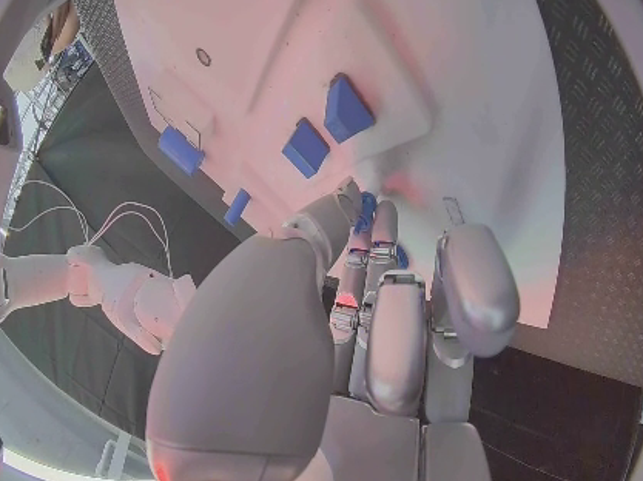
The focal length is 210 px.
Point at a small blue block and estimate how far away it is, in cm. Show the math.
Location: (347, 116)
Edge pixels: (328, 90), (357, 132)
Span in the image = √((357 - 328)² + (132 - 90)²) = 51 px
Real span ≈ 2.0 cm
Depth = focal length · real span / span in the image = 210 · 2.0 / 51 = 8.2 cm
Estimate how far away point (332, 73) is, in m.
0.075
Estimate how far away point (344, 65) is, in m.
0.069
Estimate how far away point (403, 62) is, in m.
0.061
